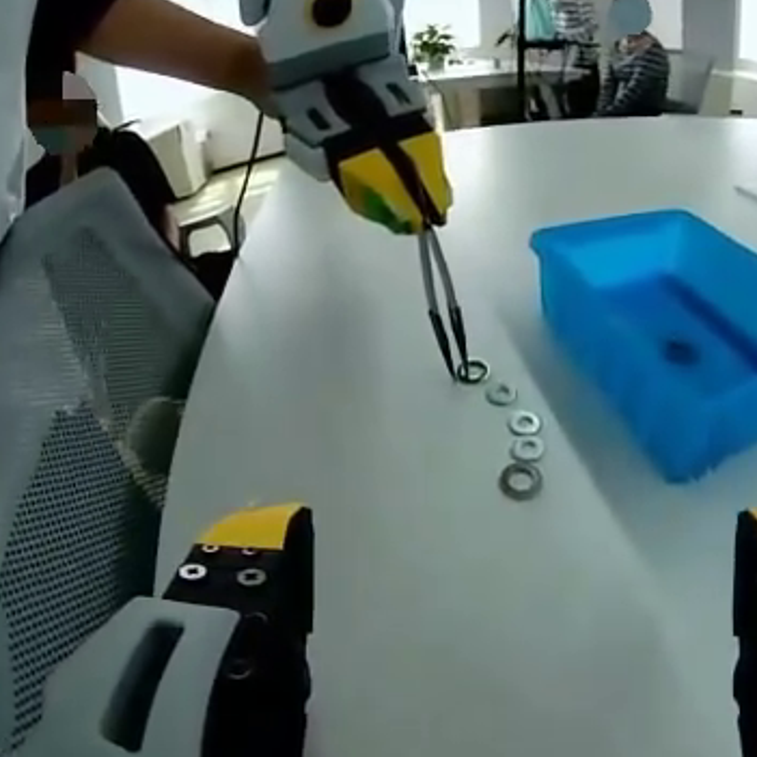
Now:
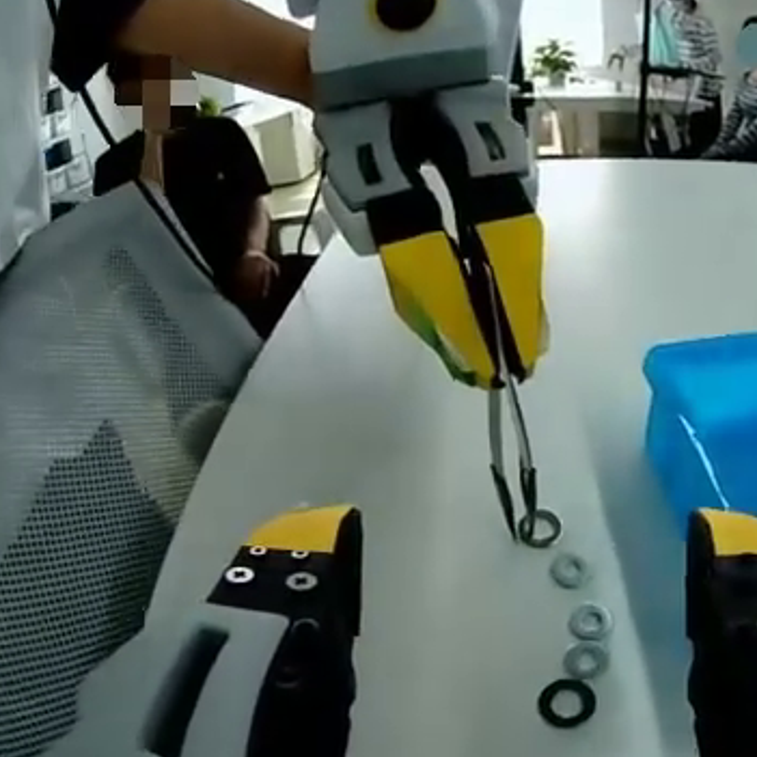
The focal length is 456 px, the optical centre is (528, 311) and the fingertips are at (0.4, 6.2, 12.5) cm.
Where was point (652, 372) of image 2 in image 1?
[538, 247]
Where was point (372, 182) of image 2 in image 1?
[323, 128]
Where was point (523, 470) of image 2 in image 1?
[451, 310]
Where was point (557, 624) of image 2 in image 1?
[499, 429]
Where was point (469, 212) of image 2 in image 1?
[392, 136]
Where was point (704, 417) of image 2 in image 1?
[587, 283]
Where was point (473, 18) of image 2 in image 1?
[378, 12]
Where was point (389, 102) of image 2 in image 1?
[321, 79]
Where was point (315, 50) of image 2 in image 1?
[267, 47]
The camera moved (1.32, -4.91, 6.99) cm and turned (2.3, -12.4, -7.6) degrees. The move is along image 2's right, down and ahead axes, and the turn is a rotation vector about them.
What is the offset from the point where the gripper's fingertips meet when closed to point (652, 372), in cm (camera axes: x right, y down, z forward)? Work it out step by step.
Match in image 1: (538, 247)
Lens distortion: small
With the camera's turn undone = (538, 247) rotated by (-2.3, 12.4, 7.6) degrees = (646, 273)
Disparity in y = 273 - 372 = -99 px
Pixels from centre = 273 - 311 = -38 px
Depth = (focal length · move down - pixels from centre · move ahead) / disparity = (456 · (-4.91) - (-38) · 6.99) / (-99) = (-2238.96 - (-265.62)) / (-99) = -1973.34 / (-99) = 19.9 cm
Right of the camera ≈ 5.6 cm
Down from the camera ≈ 2.8 cm
Offset = (right, down, depth) - fingertips = (5.6, 2.8, 19.9) - (0.4, 6.2, 12.5) = (5.2, -3.4, 7.4) cm
Between the fingers? no
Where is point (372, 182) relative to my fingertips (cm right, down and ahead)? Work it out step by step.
Match in image 1: (323, 128)
Lens distortion: too large to triangulate
Depth ≈ 14.5 cm
Right of the camera ≈ -5.3 cm
Down from the camera ≈ -4.4 cm
Offset = (right, down, depth) - fingertips = (-5.3, -4.4, 14.5) - (0.4, 6.2, 12.5) = (-5.7, -10.6, 2.0) cm
Between the fingers? no
